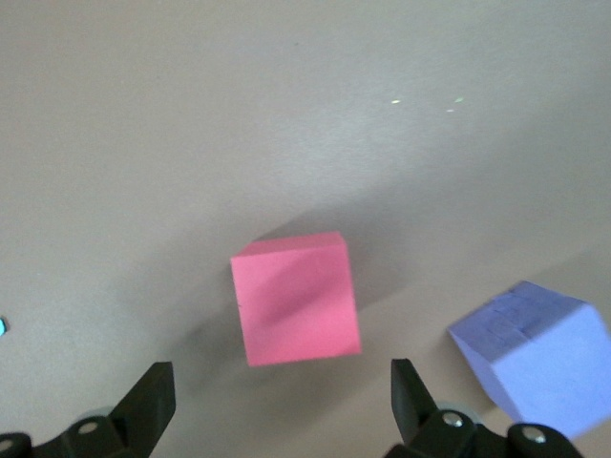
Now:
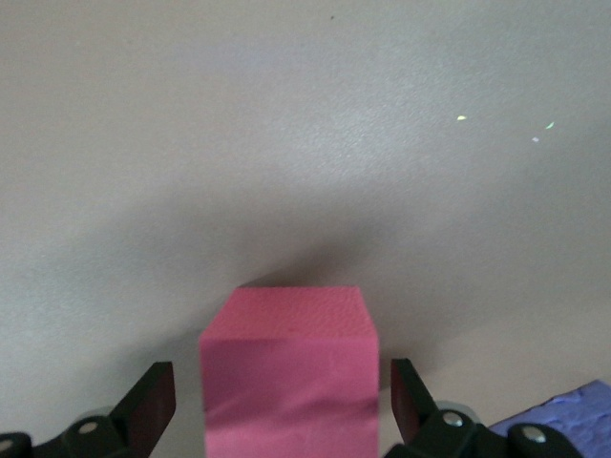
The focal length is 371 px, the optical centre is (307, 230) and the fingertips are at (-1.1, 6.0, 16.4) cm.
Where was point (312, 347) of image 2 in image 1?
[304, 255]
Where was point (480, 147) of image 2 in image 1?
[411, 121]
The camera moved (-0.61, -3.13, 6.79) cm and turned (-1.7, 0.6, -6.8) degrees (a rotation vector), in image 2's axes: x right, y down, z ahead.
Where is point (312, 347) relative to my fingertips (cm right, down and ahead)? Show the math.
In image 1: (304, 255)
Lens distortion: small
With the camera's turn undone = (304, 255) rotated by (1.7, -0.6, 6.8) degrees = (298, 243)
Disparity in y = 243 - 347 = -104 px
Pixels from centre = 243 - 230 = 13 px
Depth = (focal length × move down - pixels from centre × move ahead) / disparity = (371 × (-3.13) - 13 × 6.79) / (-104) = (-1161.23 - 88.27) / (-104) = -1249.5 / (-104) = 12.0 cm
Right of the camera = (x - centre x) × depth / focal length = (312 - 307) × 12.0 / 371 = 0.2 cm
Down from the camera = (y - centre y) × depth / focal length = (347 - 230) × 12.0 / 371 = 3.8 cm
Offset = (right, down, depth) - fingertips = (0.2, 3.8, 12.0) - (-1.1, 6.0, 16.4) = (1.3, -2.2, -4.4) cm
Would the fingertips close on that exact spot? no
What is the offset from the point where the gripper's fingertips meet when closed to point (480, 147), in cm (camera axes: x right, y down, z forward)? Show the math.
In image 1: (411, 121)
Lens distortion: small
With the camera's turn undone = (411, 121) rotated by (1.7, -0.6, 6.8) degrees = (421, 122)
Disparity in x = 421 - 480 = -59 px
Pixels from centre = 421 - 307 = 114 px
Depth = (focal length × move right - pixels from centre × move ahead) / disparity = (371 × (-0.61) - 114 × 6.79) / (-59) = (-226.31 - 774.06) / (-59) = -1000.37 / (-59) = 17.0 cm
Right of the camera = (x - centre x) × depth / focal length = (480 - 307) × 17.0 / 371 = 7.9 cm
Down from the camera = (y - centre y) × depth / focal length = (147 - 230) × 17.0 / 371 = -3.8 cm
Offset = (right, down, depth) - fingertips = (7.9, -3.8, 17.0) - (-1.1, 6.0, 16.4) = (9.0, -9.8, 0.6) cm
Would the fingertips close on that exact spot? no
